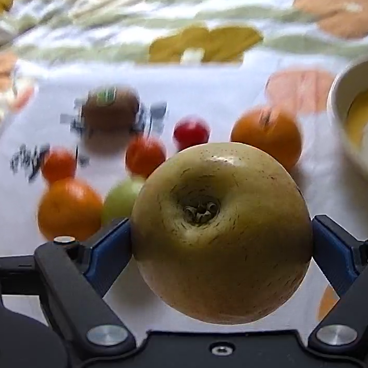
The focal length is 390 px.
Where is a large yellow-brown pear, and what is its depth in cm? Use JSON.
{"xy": [221, 221], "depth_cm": 11.7}
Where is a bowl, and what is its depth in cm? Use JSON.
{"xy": [348, 92], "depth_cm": 37.5}
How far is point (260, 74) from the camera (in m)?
0.445
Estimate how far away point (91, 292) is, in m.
0.076
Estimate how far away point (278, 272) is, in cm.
11.6
